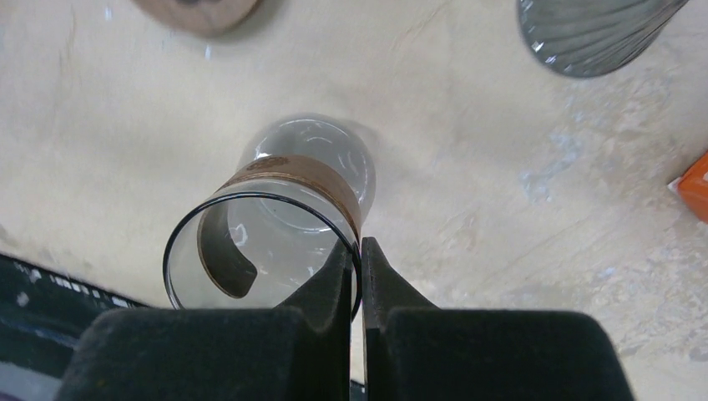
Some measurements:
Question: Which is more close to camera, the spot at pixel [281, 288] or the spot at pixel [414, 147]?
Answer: The spot at pixel [281, 288]

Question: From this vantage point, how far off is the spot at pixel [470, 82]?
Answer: About 26.7 centimeters

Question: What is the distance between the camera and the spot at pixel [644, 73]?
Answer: About 26.4 centimeters

